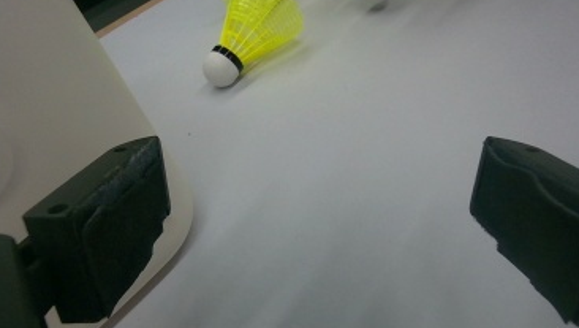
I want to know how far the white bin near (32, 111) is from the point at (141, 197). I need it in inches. 2.7 inches
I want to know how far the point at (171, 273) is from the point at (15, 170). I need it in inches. 2.9 inches
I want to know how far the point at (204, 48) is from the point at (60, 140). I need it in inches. 8.4 inches
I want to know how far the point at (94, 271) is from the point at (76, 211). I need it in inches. 0.5 inches
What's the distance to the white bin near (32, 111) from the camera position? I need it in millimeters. 118 millimeters
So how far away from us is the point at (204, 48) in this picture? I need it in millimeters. 318 millimeters
